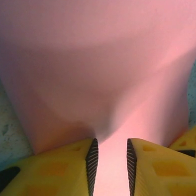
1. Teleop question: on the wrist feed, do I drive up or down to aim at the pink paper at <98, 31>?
up
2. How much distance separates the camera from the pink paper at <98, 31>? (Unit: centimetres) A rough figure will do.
7 centimeters
